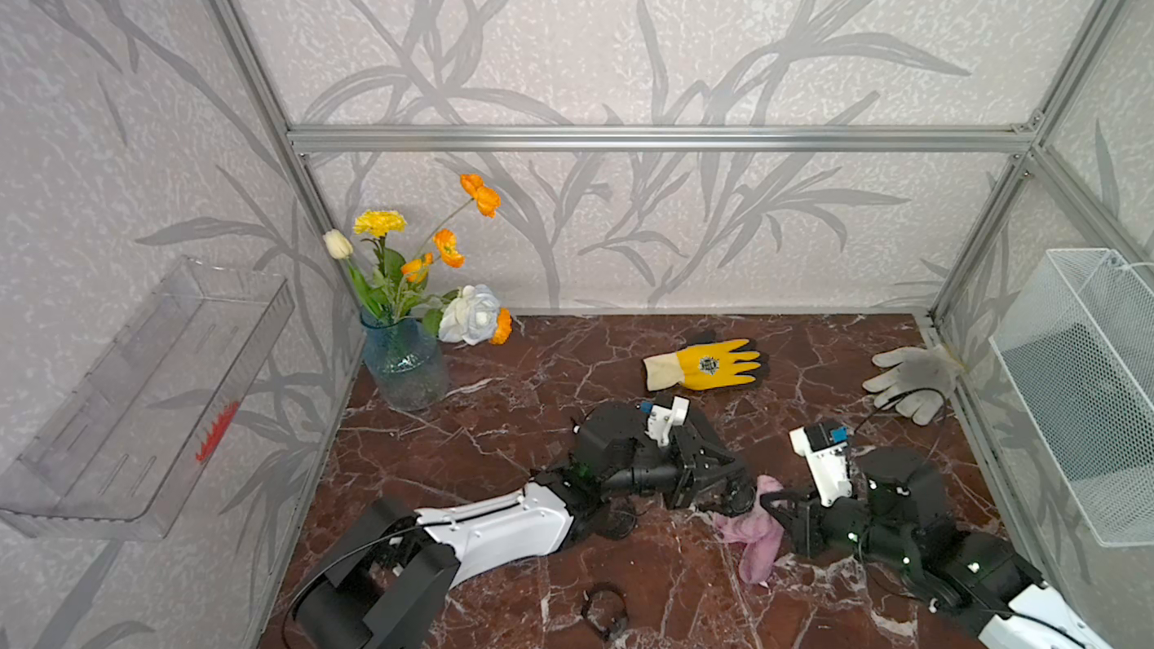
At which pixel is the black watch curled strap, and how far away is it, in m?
(605, 603), 0.863 m
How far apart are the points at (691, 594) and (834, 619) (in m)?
0.20
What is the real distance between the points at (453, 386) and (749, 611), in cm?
64.6
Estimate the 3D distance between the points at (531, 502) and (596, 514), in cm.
9.0
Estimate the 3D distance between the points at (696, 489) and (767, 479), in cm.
9.5
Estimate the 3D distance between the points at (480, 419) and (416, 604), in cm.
63.6
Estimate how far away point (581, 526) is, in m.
0.66
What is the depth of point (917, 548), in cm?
56.4
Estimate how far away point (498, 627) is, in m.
0.84
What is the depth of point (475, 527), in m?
0.53
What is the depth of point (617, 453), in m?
0.67
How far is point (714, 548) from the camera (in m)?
0.92
